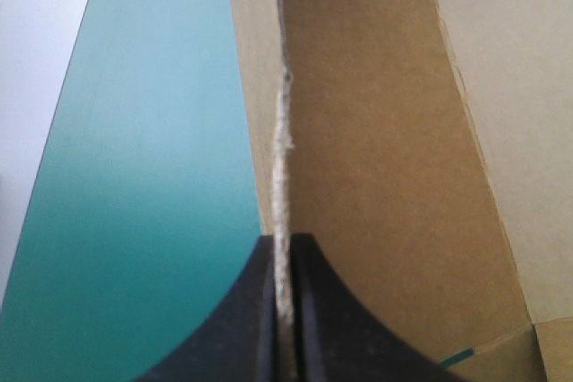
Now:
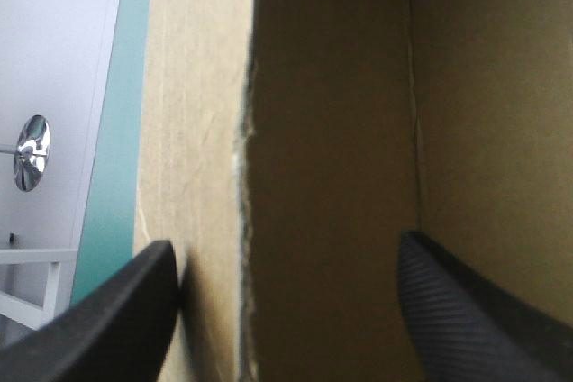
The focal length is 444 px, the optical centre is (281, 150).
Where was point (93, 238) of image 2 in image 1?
[62, 163]
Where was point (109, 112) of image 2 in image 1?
[93, 29]
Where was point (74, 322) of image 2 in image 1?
on the gripper
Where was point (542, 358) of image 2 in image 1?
on the gripper
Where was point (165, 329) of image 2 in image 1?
on the gripper
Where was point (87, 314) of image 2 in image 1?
on the gripper
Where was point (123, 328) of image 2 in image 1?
on the gripper
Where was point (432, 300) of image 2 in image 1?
on the gripper
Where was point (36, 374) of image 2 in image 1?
on the gripper
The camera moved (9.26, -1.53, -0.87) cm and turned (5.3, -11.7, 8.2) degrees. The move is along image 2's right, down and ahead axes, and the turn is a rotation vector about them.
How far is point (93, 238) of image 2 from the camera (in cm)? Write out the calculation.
In image 1: (62, 163)
Lens distortion: small
Without the rotation = (62, 163) rotated by (-5.3, 11.7, -8.2) degrees = (171, 225)
Shift in x = 171 - 93 = 78 px
Pixels from centre = 171 - 281 = -110 px
Depth = (focal length * move right - pixels from centre * move ahead) / shift = (444 * 9.26 - (-110) * (-0.87)) / 78 = (4111.44 - 95.7) / 78 = 4015.74 / 78 = 51.5 cm
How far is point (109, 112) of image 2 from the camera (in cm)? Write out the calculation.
In image 1: (93, 29)
Lens distortion: small
Without the rotation = (93, 29) rotated by (-5.3, 11.7, -8.2) degrees = (184, 98)
Shift in x = 184 - 109 = 75 px
Pixels from centre = 184 - 281 = -97 px
Depth = (focal length * move right - pixels from centre * move ahead) / shift = (444 * 9.26 - (-97) * (-0.87)) / 75 = (4111.44 - 84.39) / 75 = 4027.05 / 75 = 53.7 cm
